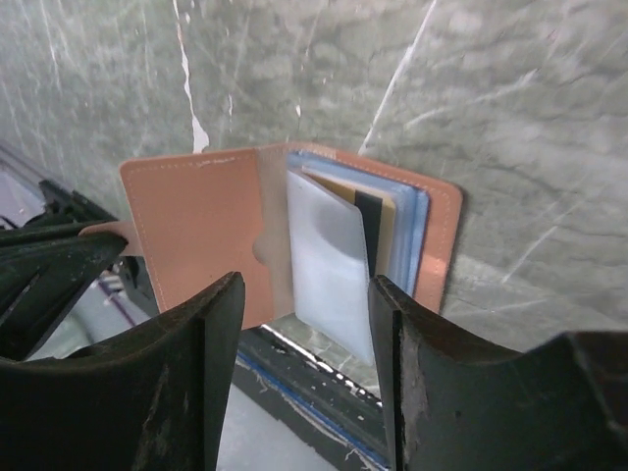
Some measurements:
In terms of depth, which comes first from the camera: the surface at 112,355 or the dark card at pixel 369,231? surface at 112,355
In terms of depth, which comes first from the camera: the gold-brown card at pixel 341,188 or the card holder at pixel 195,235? gold-brown card
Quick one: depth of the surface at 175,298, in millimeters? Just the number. 201
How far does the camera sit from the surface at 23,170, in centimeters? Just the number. 54.0
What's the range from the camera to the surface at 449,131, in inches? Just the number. 5.4
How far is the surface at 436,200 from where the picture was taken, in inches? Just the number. 5.9
